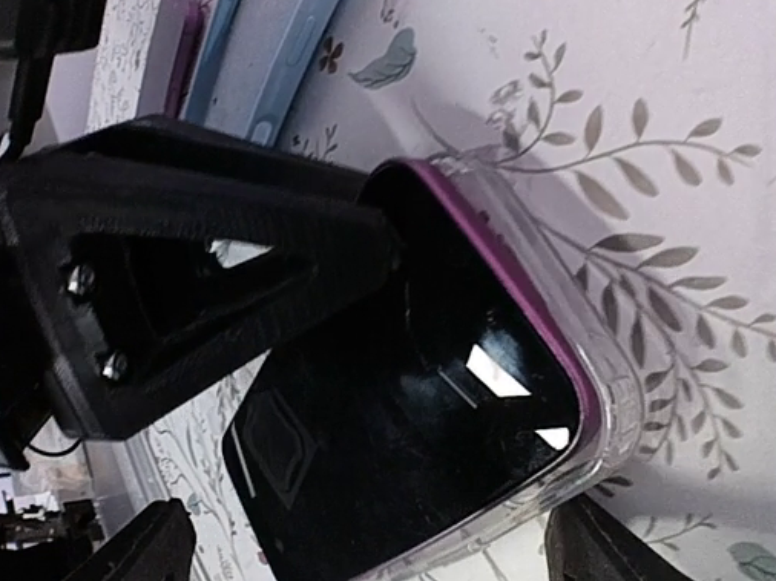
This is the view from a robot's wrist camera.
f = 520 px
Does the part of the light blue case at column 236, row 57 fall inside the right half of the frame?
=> no
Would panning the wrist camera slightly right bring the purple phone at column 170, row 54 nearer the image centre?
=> no
